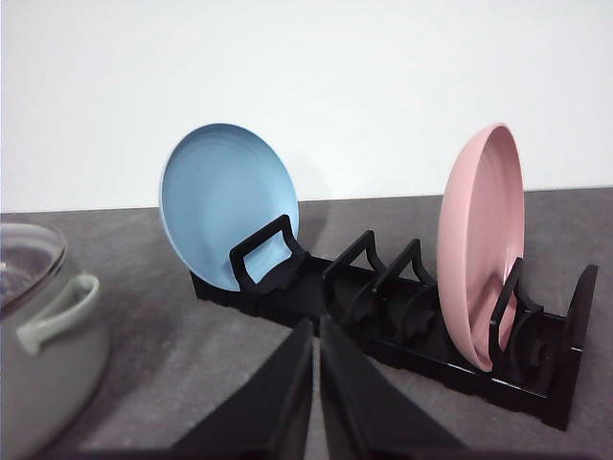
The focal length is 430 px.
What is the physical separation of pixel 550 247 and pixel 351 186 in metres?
0.33

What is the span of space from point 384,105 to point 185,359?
1.559 ft

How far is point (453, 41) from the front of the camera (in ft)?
2.06

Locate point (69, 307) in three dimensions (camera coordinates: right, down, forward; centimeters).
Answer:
(-19.8, 6.3, 35.1)

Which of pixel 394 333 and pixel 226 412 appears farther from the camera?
pixel 394 333

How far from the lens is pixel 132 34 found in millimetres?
700

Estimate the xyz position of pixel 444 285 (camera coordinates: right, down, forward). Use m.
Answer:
(0.090, 0.039, 0.300)

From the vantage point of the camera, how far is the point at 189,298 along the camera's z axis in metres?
0.54

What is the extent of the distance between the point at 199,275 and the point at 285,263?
12.0 cm

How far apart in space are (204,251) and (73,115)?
0.48m

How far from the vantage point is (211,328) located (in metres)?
0.48

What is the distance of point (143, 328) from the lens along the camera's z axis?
1.630 ft

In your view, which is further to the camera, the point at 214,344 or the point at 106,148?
the point at 106,148

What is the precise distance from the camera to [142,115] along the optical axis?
29.94 inches

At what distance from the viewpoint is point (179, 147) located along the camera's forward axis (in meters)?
0.48

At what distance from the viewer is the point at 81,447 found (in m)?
0.36

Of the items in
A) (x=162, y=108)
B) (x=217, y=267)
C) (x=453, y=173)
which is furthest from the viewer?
(x=162, y=108)

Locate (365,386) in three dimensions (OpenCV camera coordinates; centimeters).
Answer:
(1.0, 3.1, 8.6)

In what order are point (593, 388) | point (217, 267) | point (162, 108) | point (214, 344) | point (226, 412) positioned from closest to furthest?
point (226, 412) → point (593, 388) → point (214, 344) → point (217, 267) → point (162, 108)

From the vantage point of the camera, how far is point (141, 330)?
493mm

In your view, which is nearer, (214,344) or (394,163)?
(214,344)

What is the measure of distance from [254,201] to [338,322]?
21.1 cm

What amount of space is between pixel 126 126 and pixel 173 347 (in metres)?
0.48
